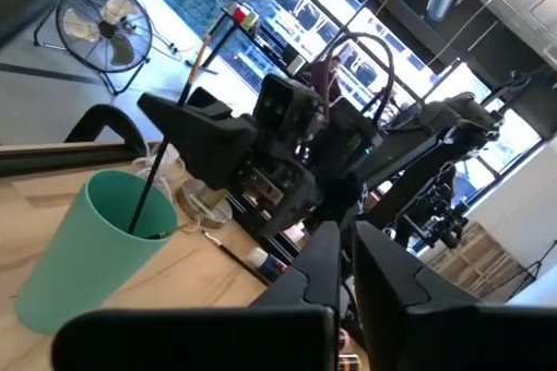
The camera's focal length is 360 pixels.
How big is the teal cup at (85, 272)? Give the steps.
Physical size ~ 14.2 cm
Opposite edges: (45, 333), (145, 183)
Size in pixels = sqrt((145 - 45)**2 + (333 - 183)**2) = 180 px
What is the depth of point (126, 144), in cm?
53.6
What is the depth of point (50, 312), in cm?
27.5
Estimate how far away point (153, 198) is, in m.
0.310
